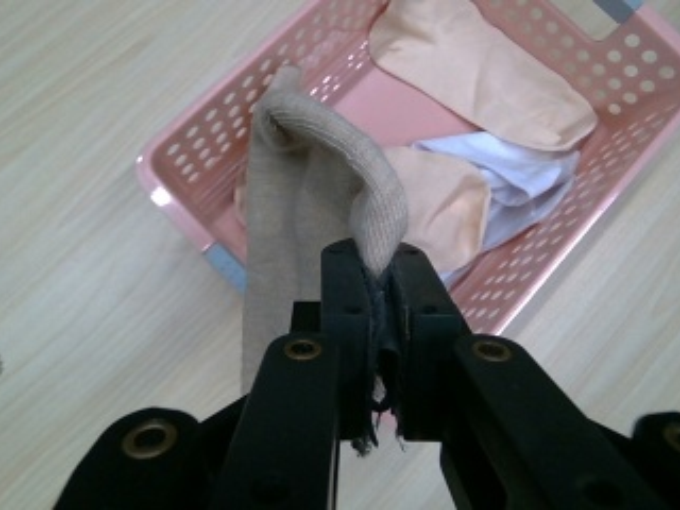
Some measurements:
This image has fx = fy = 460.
From the viewpoint of this photo, the basket at pixel (x=198, y=177) is 315 mm away.
Comparing the surface at (x=3, y=224) and the surface at (x=538, y=277), the more distant object is the surface at (x=3, y=224).
Subtracting the depth of the surface at (x=491, y=321) from that of the surface at (x=385, y=83) gives 96 mm.
Of the surface at (x=587, y=35) and the surface at (x=551, y=264), nearest the camera position is the surface at (x=551, y=264).
